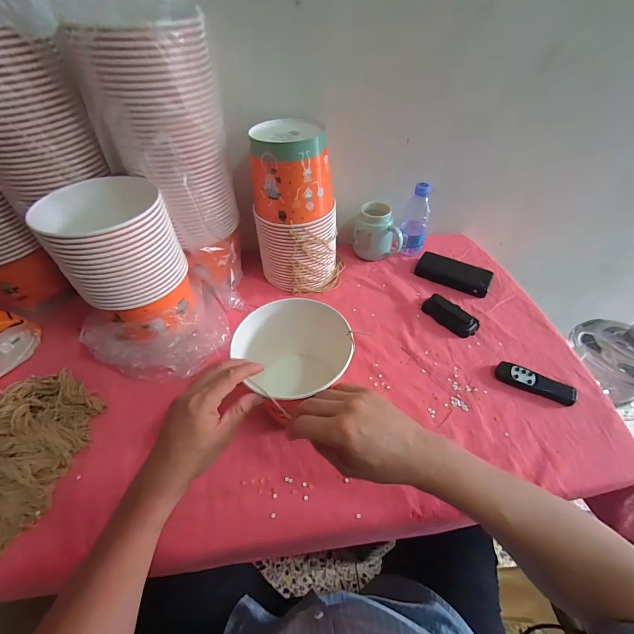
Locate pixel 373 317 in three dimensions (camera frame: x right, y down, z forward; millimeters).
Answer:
(114, 1, 627)

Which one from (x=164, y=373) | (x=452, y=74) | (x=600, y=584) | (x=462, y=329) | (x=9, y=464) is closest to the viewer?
(x=600, y=584)

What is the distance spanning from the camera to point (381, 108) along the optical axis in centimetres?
71.4

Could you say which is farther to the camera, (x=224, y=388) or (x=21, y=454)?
(x=21, y=454)

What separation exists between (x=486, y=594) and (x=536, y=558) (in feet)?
1.10

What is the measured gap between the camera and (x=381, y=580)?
0.57m

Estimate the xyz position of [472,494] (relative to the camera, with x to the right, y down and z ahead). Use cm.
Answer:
(14.8, 16.8, 29.4)

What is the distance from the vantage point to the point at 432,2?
2.476 ft

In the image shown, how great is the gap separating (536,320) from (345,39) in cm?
92.4

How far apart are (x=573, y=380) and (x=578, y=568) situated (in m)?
0.34

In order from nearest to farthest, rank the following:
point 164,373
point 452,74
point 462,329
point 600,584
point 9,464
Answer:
point 600,584
point 9,464
point 164,373
point 462,329
point 452,74

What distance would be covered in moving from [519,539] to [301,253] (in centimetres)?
50.8

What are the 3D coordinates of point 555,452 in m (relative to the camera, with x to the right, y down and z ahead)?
(0.345, 0.196, 0.449)

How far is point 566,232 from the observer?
1.42 meters

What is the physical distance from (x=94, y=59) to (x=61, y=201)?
0.20 m

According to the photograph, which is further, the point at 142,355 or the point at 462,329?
the point at 462,329

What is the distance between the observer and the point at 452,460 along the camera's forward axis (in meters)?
0.31

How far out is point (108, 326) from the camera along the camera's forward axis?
1.712 feet

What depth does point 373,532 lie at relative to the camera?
39.4 cm

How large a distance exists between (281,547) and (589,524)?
33.3 centimetres

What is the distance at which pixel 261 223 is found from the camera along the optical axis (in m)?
0.61

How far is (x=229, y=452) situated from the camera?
18.23 inches

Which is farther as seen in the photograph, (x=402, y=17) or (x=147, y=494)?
(x=402, y=17)
